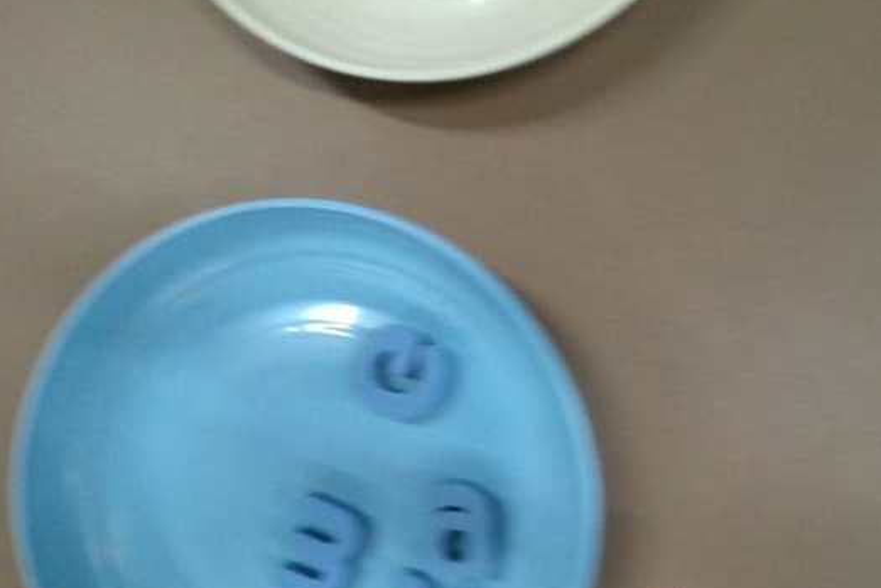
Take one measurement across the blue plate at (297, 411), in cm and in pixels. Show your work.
Physical size ≈ 20.1 cm
Edge pixels: (12, 487), (599, 487)
Size in pixels = 599 − 12 = 587 px
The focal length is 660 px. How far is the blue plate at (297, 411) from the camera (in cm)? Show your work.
Distance from the camera = focal length × physical size / size in pixels = 660 × 20.1 / 587 = 22.6 cm
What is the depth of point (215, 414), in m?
0.239
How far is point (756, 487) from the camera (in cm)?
21.7
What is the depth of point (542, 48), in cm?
20.3
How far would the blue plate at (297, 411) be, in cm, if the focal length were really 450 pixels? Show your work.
Distance from the camera = focal length × physical size / size in pixels = 450 × 20.1 / 587 = 15.4 cm
